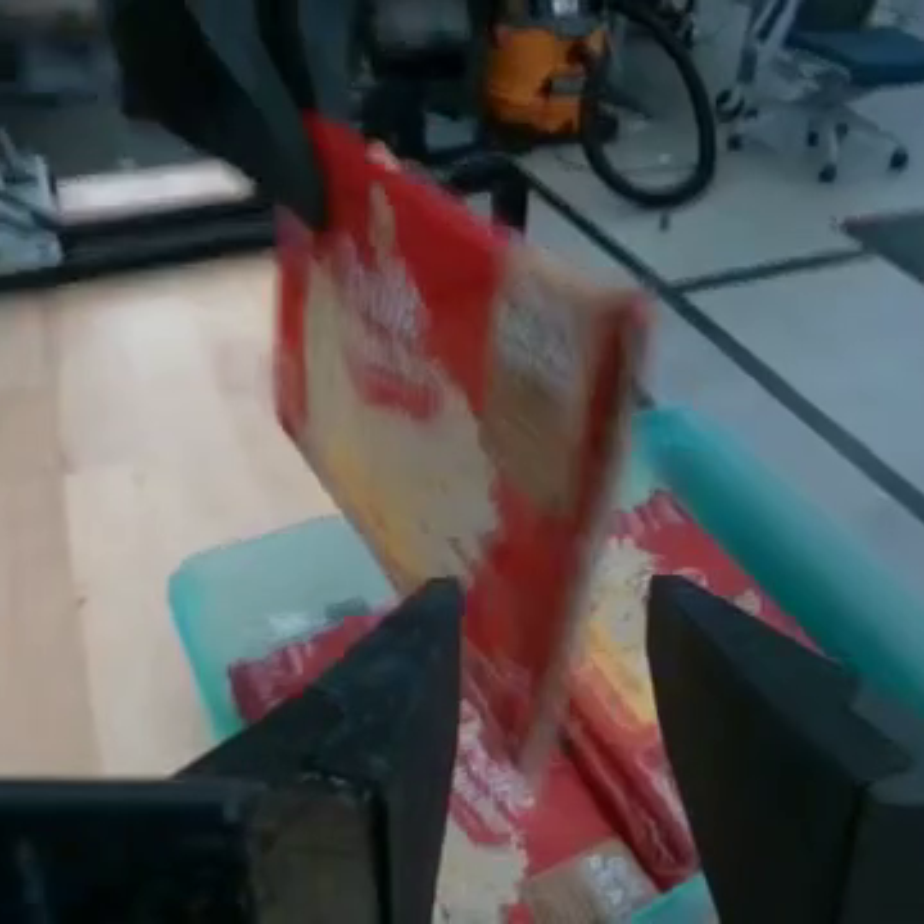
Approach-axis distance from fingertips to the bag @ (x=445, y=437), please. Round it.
7 cm

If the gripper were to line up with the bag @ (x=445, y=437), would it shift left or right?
left

